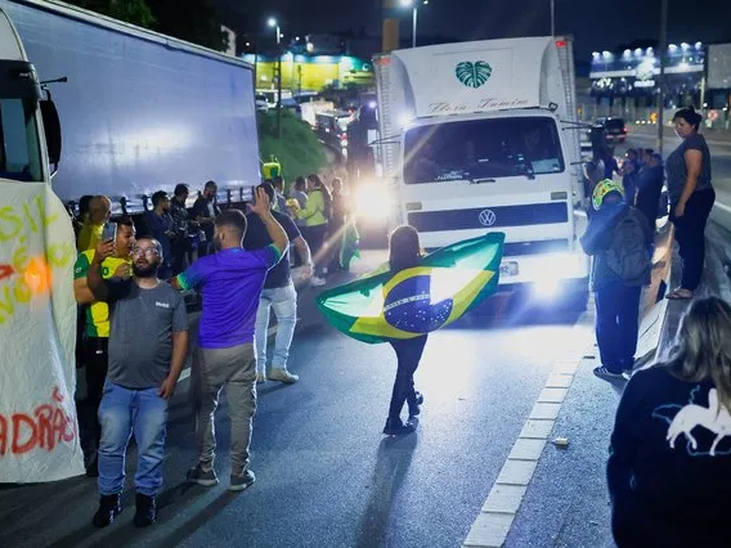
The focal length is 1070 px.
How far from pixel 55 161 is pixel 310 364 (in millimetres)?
3258

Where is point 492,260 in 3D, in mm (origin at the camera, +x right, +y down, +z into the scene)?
(1166, -124, 9827)

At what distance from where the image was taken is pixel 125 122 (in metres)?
15.6

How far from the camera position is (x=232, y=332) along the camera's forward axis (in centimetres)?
702

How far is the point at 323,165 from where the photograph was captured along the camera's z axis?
173 ft

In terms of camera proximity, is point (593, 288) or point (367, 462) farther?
point (593, 288)

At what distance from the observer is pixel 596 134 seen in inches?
590

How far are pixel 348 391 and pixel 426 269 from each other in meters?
1.68

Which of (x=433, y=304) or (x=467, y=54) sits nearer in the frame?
(x=433, y=304)

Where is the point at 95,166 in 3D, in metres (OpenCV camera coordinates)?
(-3.60, -1.43, 14.27)

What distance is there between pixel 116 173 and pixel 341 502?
9.45 metres

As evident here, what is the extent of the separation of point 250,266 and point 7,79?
398cm

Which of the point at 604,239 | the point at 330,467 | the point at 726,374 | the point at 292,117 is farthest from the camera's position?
the point at 292,117

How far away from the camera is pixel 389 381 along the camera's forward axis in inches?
401

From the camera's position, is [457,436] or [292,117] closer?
[457,436]

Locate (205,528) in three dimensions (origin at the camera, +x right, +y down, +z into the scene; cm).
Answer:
(-94, 150, 629)

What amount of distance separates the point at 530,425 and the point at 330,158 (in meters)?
48.1

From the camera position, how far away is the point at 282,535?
6.15m

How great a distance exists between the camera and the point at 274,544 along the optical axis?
601cm

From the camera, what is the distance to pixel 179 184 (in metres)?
17.5

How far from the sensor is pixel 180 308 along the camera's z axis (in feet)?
21.4

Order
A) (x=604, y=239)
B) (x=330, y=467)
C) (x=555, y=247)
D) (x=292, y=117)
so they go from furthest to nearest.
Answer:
(x=292, y=117), (x=555, y=247), (x=604, y=239), (x=330, y=467)

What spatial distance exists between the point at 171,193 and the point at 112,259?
11177 mm
